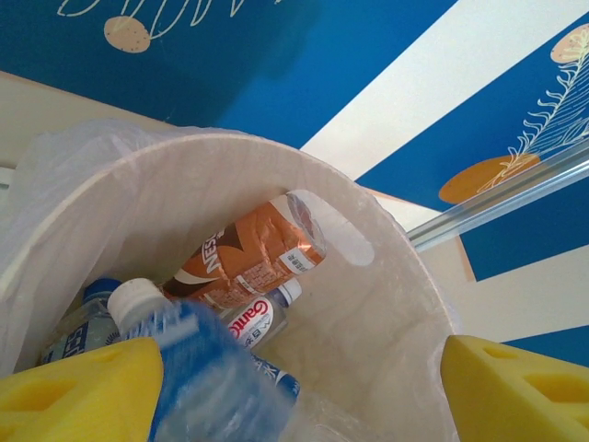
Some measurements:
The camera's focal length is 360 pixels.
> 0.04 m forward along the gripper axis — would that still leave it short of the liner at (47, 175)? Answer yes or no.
yes
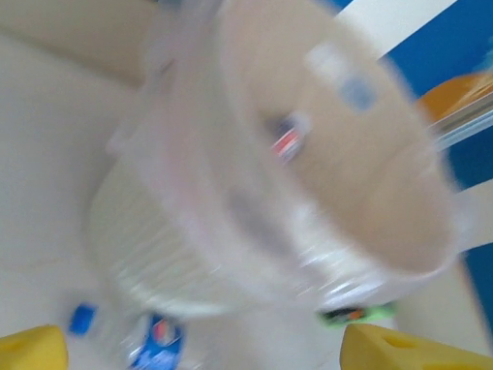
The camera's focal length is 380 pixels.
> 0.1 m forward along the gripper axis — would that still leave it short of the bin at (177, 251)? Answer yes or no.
yes
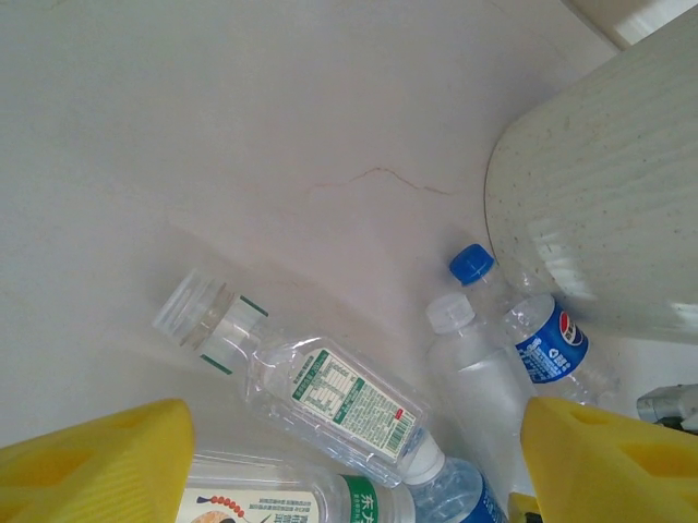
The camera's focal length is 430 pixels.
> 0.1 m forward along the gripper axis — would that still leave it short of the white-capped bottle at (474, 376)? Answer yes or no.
yes
